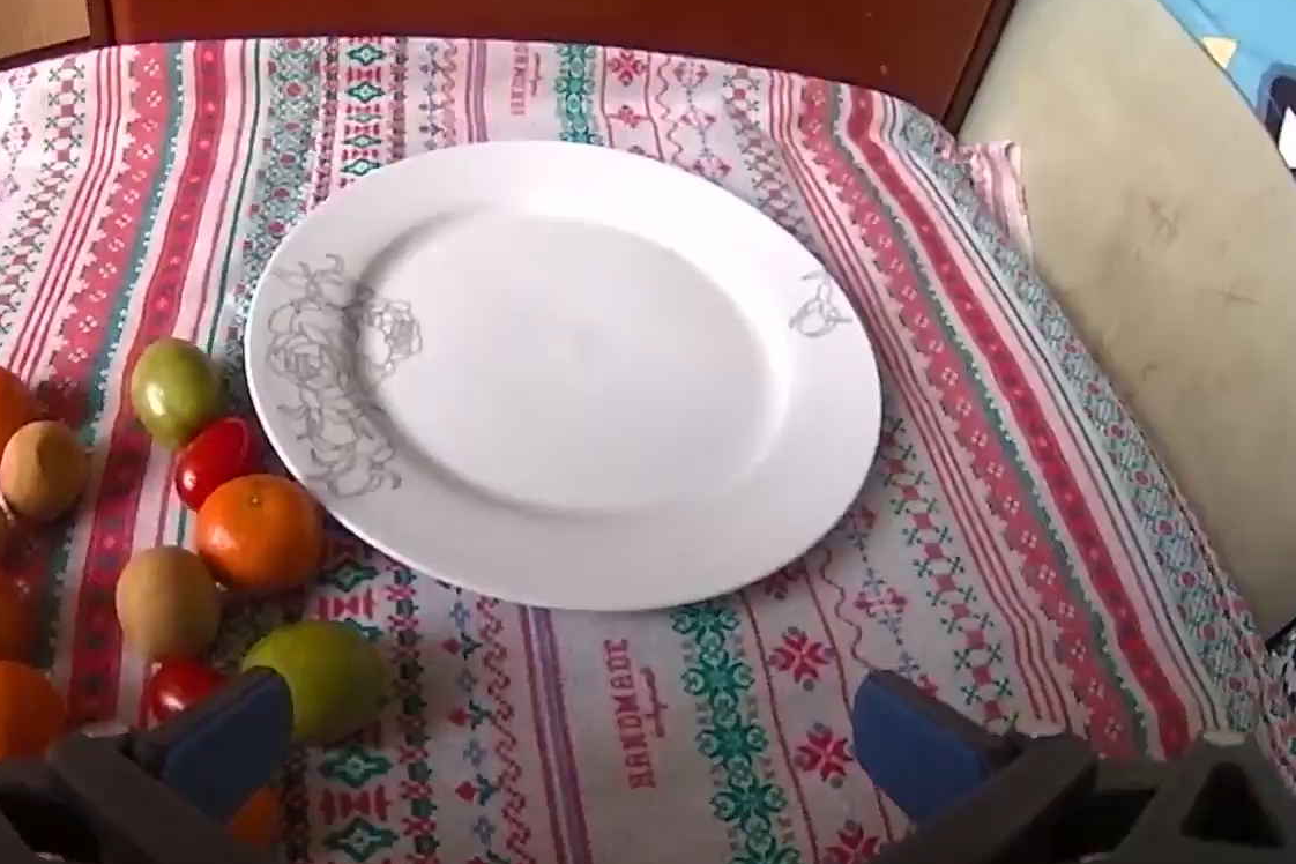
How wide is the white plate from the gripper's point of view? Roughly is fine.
Around 8 in across.
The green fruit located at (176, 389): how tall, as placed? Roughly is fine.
It's 1 in tall.
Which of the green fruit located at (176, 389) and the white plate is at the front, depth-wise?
the green fruit
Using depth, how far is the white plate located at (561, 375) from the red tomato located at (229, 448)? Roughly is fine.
That's roughly 4 in.
